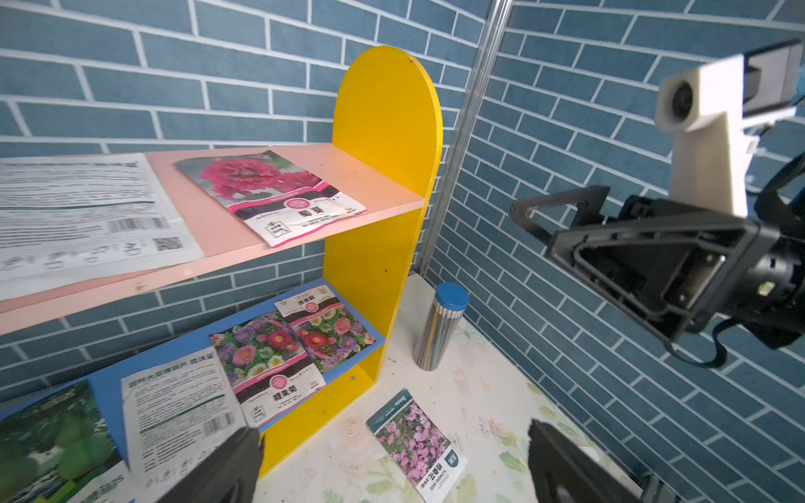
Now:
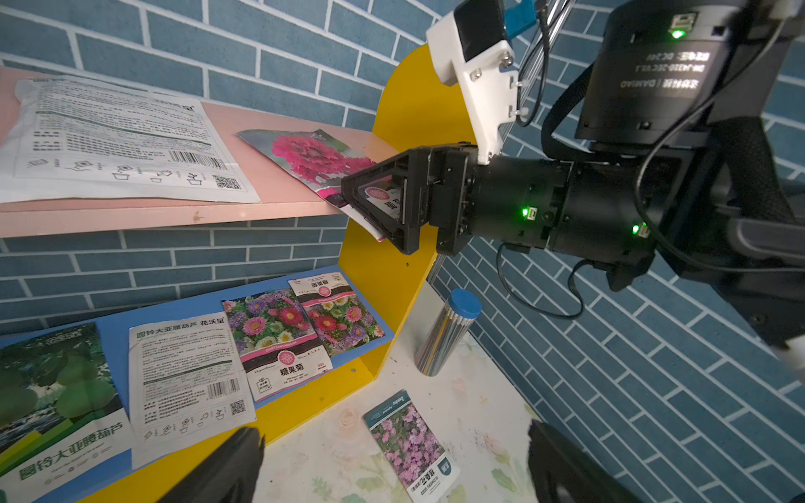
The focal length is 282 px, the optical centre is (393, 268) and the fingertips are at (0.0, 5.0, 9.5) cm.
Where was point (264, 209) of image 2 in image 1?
[210, 262]
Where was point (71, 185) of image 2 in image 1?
[2, 287]
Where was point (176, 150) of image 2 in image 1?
[115, 218]
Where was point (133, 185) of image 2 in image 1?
[67, 272]
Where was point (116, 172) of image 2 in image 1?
[48, 261]
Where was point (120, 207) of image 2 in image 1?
[54, 297]
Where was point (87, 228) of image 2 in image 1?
[23, 325]
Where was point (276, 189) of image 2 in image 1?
[224, 237]
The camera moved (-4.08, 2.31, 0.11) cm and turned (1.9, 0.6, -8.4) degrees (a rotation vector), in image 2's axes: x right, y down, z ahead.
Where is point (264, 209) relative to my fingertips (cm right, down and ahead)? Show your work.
Same point in image 1: (210, 262)
Lens distortion: small
Without the rotation = (210, 262) rotated by (-1.9, -0.6, 8.4) degrees = (208, 244)
Shift in x = 208 - 264 = -56 px
Pixels from centre = 208 - 393 = -185 px
Depth = (focal length · move right - pixels from centre · move ahead) / shift = (282 · (-4.08) - (-185) · 0.11) / (-56) = (-1150.56 - (-20.35)) / (-56) = -1130.21 / (-56) = 20.2 cm
Right of the camera ≈ -9.3 cm
Down from the camera ≈ -4.0 cm
From the fingertips = (right, down, depth) - fingertips = (-9.3, -4.0, 20.2) - (0.0, 5.0, 9.5) = (-9.3, -9.0, 10.7) cm
Between the fingers? no
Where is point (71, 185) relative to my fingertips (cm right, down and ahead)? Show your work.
Same point in image 1: (2, 287)
Lens distortion: small
Without the rotation = (2, 287) rotated by (-1.9, -0.6, 8.4) degrees = (-6, 238)
Shift in x = -6 - 71 = -77 px
Pixels from centre = -6 - 393 = -399 px
Depth = (focal length · move right - pixels from centre · move ahead) / shift = (282 · (-4.08) - (-399) · 0.11) / (-77) = (-1150.56 - (-43.89)) / (-77) = -1106.67 / (-77) = 14.4 cm
Right of the camera = (x - centre x) · depth / focal length = (71 - 393) · 14.4 / 282 = -16.4 cm
Down from the camera = (y - centre y) · depth / focal length = (185 - 268) · 14.4 / 282 = -4.2 cm
From the fingertips = (right, down, depth) - fingertips = (-16.4, -4.2, 14.4) - (0.0, 5.0, 9.5) = (-16.4, -9.2, 4.9) cm
Between the fingers? no
